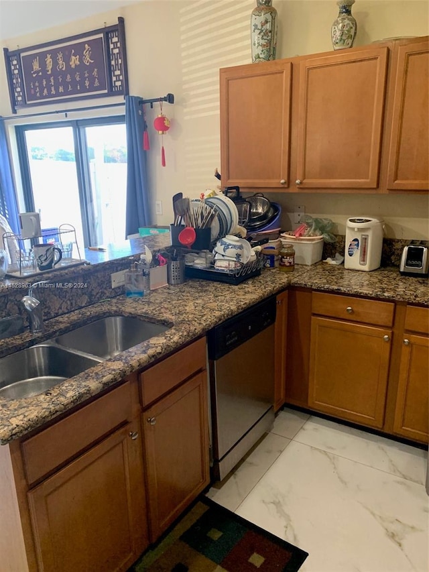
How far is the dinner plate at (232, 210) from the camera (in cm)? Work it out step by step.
Opposite edges: (222, 193), (232, 234)
True size ≈ 24.4 cm
Apparent size = √((232 − 222)² + (234 − 193)²) = 42 px
Focal length ≈ 410 px
Distance from the camera = focal length × true size / apparent size = 410 × 24.4 / 42 = 238.2 cm
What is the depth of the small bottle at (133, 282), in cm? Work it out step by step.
Opposite edges: (134, 263), (136, 297)
True size ≈ 17.5 cm
Apparent size = √((136 − 134)² + (297 − 263)²) = 34 px
Distance from the camera = focal length × true size / apparent size = 410 × 17.5 / 34 = 211.0 cm
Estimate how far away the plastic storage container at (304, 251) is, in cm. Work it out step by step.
Opposite edges: (281, 242), (323, 242)
True size ≈ 27.3 cm
Apparent size = 323 − 281 = 42 px
Distance from the camera = focal length × true size / apparent size = 410 × 27.3 / 42 = 266.5 cm
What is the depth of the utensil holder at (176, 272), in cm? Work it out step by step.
Opposite edges: (176, 259), (176, 285)
True size ≈ 14.3 cm
Apparent size = 285 − 259 = 26 px
Distance from the camera = focal length × true size / apparent size = 410 × 14.3 / 26 = 225.5 cm
